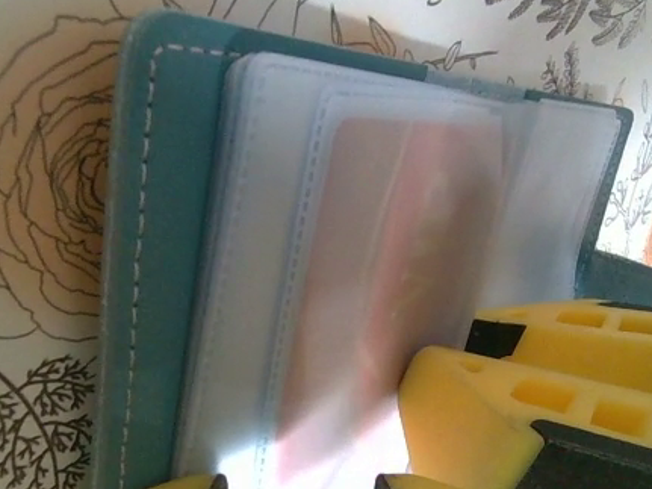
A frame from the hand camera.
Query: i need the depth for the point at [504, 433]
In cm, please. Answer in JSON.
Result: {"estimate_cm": 9.2}
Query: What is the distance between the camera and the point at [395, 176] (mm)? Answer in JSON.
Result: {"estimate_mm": 101}
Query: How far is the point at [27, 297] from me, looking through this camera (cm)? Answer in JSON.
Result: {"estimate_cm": 6.9}
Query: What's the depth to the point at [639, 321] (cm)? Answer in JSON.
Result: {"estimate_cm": 13.6}
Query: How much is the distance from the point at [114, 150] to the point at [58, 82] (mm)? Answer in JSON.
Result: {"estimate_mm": 10}
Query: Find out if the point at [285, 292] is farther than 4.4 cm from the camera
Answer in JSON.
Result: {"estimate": true}
